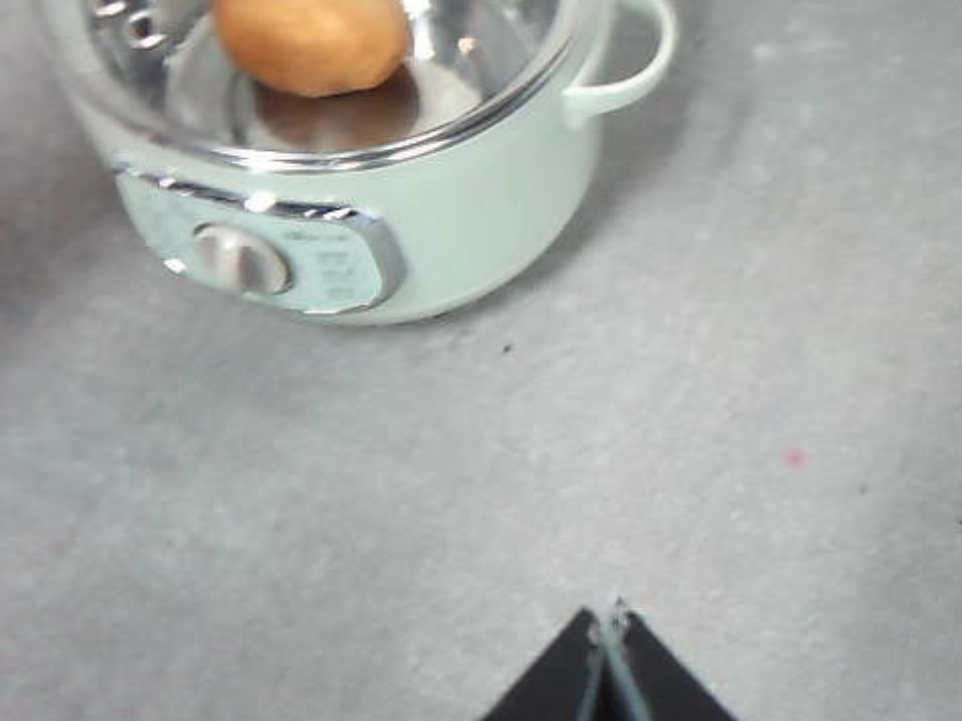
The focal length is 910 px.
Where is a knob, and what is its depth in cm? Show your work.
Location: (245, 263)
Edge pixels: (231, 289), (250, 233)
Size in the image = √((250 − 231)² + (289 − 233)²) = 59 px
Physical size ≈ 2.6 cm
Depth = focal length × physical size ÷ size in the image = 910 × 2.6 ÷ 59 = 40.1 cm
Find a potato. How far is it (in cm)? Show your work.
Location: (312, 33)
Edge pixels: (217, 34), (409, 34)
Size in the image = 409 − 217 = 192 px
Physical size ≈ 8.5 cm
Depth = focal length × physical size ÷ size in the image = 910 × 8.5 ÷ 192 = 40.3 cm
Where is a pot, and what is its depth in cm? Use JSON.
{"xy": [393, 202], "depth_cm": 37.2}
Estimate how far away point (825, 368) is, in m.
0.488
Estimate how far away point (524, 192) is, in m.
0.413
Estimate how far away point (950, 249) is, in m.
0.521
